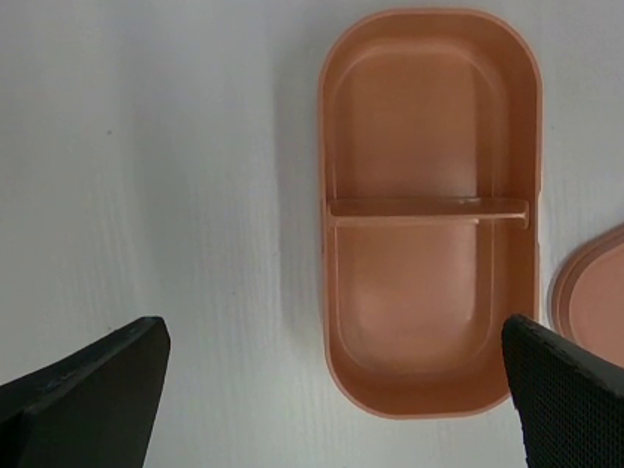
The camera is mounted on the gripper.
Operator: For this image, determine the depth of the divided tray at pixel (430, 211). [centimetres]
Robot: approx. 28.2 cm
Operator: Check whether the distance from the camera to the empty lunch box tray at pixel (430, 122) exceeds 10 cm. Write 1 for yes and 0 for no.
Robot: 1
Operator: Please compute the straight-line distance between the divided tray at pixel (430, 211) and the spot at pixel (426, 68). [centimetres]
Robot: approx. 7.4 cm
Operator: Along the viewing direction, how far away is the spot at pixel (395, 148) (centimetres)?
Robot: approx. 29.9 cm
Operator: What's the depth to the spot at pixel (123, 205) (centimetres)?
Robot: approx. 30.1 cm
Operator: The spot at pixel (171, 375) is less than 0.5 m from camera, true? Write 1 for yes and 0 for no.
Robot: 1
